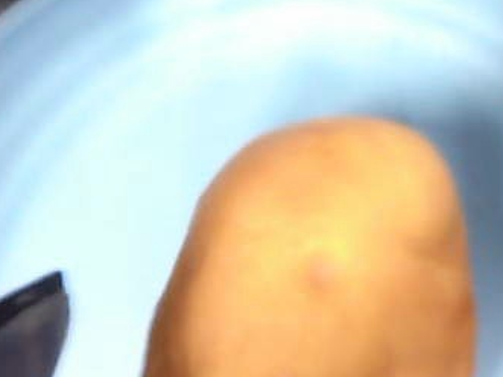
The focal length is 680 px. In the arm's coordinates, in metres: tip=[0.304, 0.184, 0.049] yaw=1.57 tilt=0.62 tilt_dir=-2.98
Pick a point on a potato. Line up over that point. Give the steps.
Potato: at (321, 298)
Where the gripper would land: (309, 289)
Error right in the image ~ 0.004 m
Error up in the image ~ -0.003 m
Image right, in the arm's axes = (cos(yaw), sin(yaw)) = (cos(1.57), sin(1.57)) = (0.001, 1.000)
Image up, in the arm's axes = (-sin(yaw), cos(yaw)) = (-1.000, 0.001)
Move = error right * image right + error up * image up = 0.004 * (0.001, 1.000) + (-0.003) * (-1.000, 0.001) = (0.003, 0.004) m
New position = tip + move = (0.304, 0.184) + (0.003, 0.004) = (0.307, 0.188) m
Length of the move = sqrt(0.003**2 + 0.004**2) = 0.005 m
Lined up to begin with (within 0.02 m)? 0.005 < 0.02, so yes
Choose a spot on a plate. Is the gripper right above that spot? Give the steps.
Plate: at (269, 23)
Where the gripper would land: (309, 289)
Error right in the image ~ -0.013 m
Error up in the image ~ 0.066 m
Image right, in the arm's axes = (cos(yaw), sin(yaw)) = (cos(1.57), sin(1.57)) = (0.001, 1.000)
Image up, in the arm's axes = (-sin(yaw), cos(yaw)) = (-1.000, 0.001)
Move = error right * image right + error up * image up = -0.013 * (0.001, 1.000) + 0.066 * (-1.000, 0.001) = (-0.066, -0.013) m
New position = tip + move = (0.304, 0.184) + (-0.066, -0.013) = (0.238, 0.171) m
Length of the move = sqrt((-0.066)**2 + (-0.013)**2) = 0.067 m
Lined up (within 0.02 m)? 0.067 >= 0.02, so no
